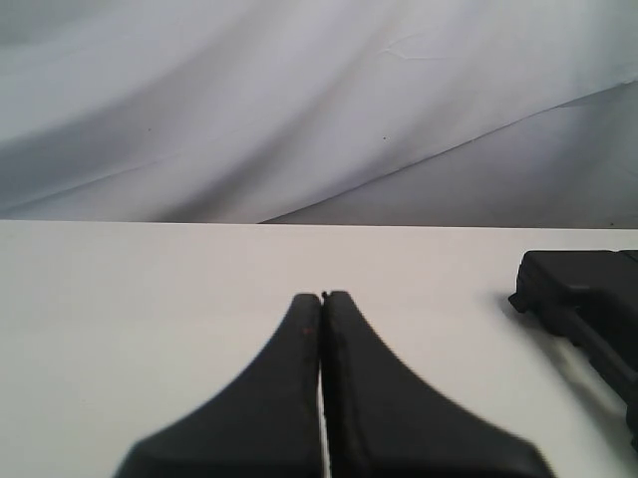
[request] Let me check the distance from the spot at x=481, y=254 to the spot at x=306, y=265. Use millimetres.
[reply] 235 millimetres.
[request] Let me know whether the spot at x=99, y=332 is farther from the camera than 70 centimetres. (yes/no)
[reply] No.
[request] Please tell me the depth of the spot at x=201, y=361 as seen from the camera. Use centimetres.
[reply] 43.9 centimetres.
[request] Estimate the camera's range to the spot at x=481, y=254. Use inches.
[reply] 25.6 inches.
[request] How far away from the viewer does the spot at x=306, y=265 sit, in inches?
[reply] 23.9 inches.
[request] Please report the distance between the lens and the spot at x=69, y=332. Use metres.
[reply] 0.475 metres.
